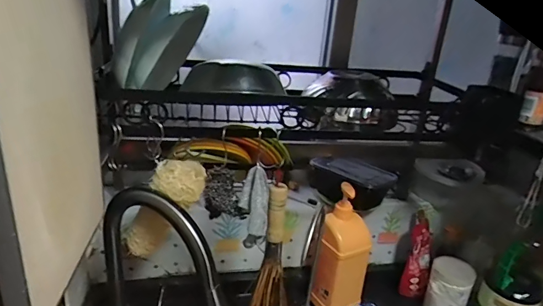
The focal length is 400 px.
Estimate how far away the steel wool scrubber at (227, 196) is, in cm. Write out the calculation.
Edge pixels: (215, 166), (233, 216)
Real span ~ 8.0 cm
Apparent span = sqrt((233 - 215)**2 + (216 - 166)**2) = 53 px
Distance from the camera = focal length * real span / apparent span = 400 * 8.0 / 53 = 60.4 cm
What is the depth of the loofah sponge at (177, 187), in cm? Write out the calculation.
Edge pixels: (158, 164), (202, 192)
Real span ~ 7.8 cm
Apparent span = sqrt((202 - 158)**2 + (192 - 164)**2) = 52 px
Distance from the camera = focal length * real span / apparent span = 400 * 7.8 / 52 = 60.0 cm
